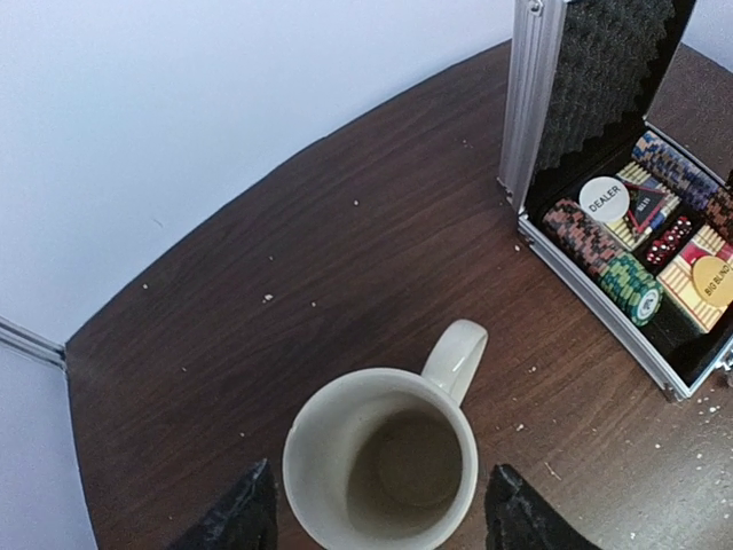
### Measured from the camera, is the spot at column 344, row 334 farther than the spot at column 415, row 115?
no

### Measured from the camera, is the spot at column 318, row 380 farther than the spot at column 628, row 460?
yes

### Measured from the camera, is the spot at column 477, row 392 farther than the spot at column 46, row 221?
no

### distance from camera to the spot at column 608, row 167?
about 309 millimetres

### Give the 3D distance separating the spot at column 344, row 334 and the spot at column 46, row 221.
about 401 millimetres

### What's the distance between the spot at column 608, row 167 and the spot at column 628, row 460?
about 259 millimetres

